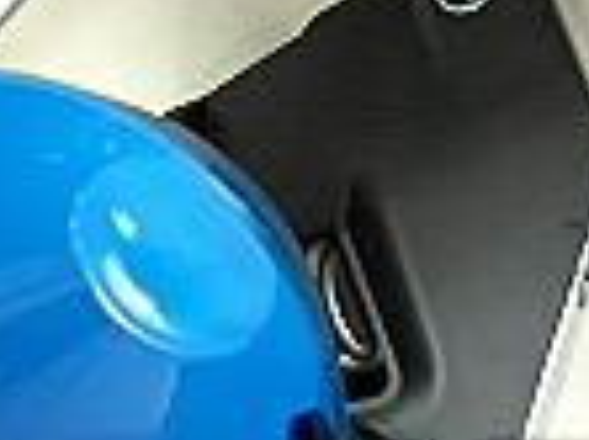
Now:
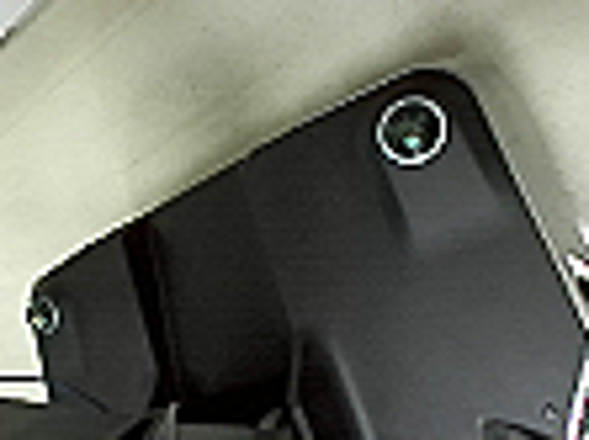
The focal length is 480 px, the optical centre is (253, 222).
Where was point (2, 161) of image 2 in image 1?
[58, 75]
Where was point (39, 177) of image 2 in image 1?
[93, 89]
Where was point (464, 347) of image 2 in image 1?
[500, 177]
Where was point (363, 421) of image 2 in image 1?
[402, 251]
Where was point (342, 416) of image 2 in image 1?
[383, 248]
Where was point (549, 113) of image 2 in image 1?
out of view
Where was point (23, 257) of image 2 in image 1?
hidden
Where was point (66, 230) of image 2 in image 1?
hidden
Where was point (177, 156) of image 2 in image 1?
[227, 62]
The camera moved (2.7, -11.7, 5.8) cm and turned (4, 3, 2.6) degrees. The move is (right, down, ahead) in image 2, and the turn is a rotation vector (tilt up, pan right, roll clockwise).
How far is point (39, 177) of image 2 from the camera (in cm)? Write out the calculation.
Same point in image 1: (93, 89)
Lens distortion: small
Without the rotation = (93, 89) rotated by (-4, -3, -2.6) degrees = (62, 130)
Shift in y = 130 - 177 = -47 px
Pixels from centre = 130 - 222 = -92 px
Depth = (focal length * move down - pixels from centre * move ahead) / shift = (480 * (-11.7) - (-92) * 5.8) / (-47) = (-5616 - (-533.6)) / (-47) = -5082.4 / (-47) = 108.1 cm
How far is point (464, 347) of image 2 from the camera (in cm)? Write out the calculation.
Same point in image 1: (500, 177)
Lens distortion: small
Without the rotation = (500, 177) rotated by (-4, -3, -2.6) degrees = (466, 201)
Shift in y = 201 - 347 = -146 px
Pixels from centre = 201 - 222 = -21 px
Depth = (focal length * move down - pixels from centre * move ahead) / shift = (480 * (-11.7) - (-21) * 5.8) / (-146) = (-5616 - (-121.8)) / (-146) = -5494.2 / (-146) = 37.6 cm
